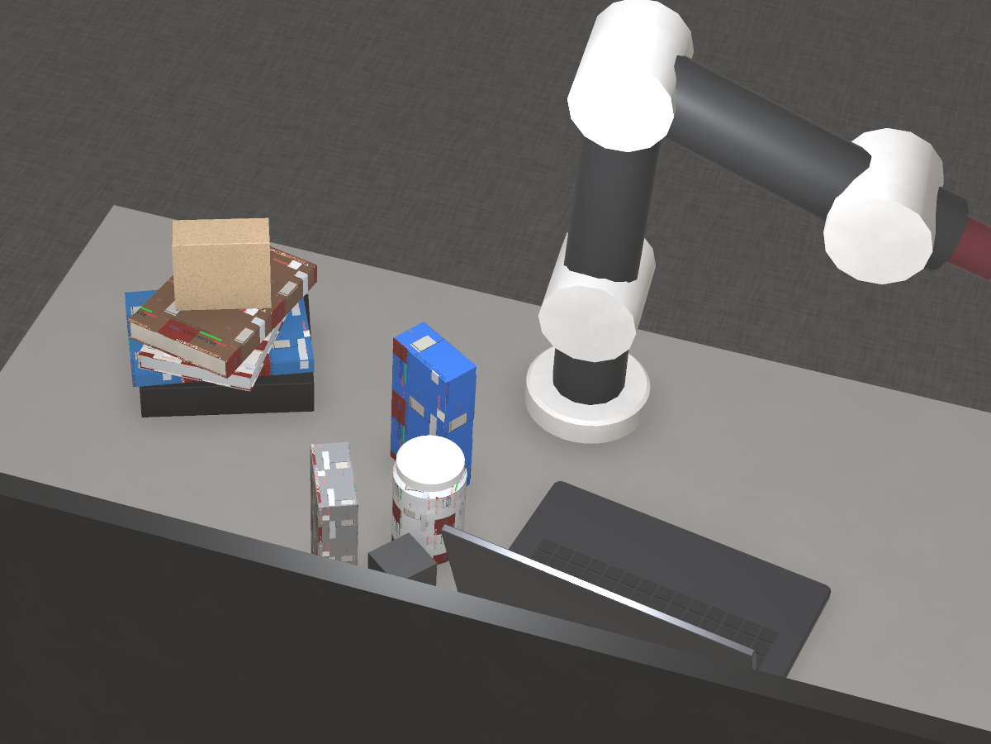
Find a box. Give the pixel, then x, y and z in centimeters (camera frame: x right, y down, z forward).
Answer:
[221, 264], at (-29.1, -11.4, 250.3)

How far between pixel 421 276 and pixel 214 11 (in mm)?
851

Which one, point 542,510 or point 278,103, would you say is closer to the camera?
point 542,510

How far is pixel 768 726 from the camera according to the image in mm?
1601

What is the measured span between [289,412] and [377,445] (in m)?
0.11

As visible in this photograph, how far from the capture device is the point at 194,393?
255.5 centimetres

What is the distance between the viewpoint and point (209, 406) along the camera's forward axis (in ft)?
8.43

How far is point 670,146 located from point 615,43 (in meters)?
1.99

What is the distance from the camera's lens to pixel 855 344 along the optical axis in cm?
388.2

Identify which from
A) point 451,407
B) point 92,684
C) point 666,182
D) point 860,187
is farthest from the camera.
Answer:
point 666,182

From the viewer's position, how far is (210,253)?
8.172ft

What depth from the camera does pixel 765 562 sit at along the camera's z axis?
2.44 metres

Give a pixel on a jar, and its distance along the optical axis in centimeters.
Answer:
(429,492), 235.9 centimeters

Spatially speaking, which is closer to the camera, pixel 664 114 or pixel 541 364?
pixel 664 114

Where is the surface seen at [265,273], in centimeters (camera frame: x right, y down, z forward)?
(-24.6, -10.5, 251.7)

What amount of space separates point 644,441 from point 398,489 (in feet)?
1.11

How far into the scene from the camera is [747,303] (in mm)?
3943

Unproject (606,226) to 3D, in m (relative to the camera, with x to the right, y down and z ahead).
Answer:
(0.113, -0.147, 2.397)

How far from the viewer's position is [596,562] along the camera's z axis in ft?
7.98
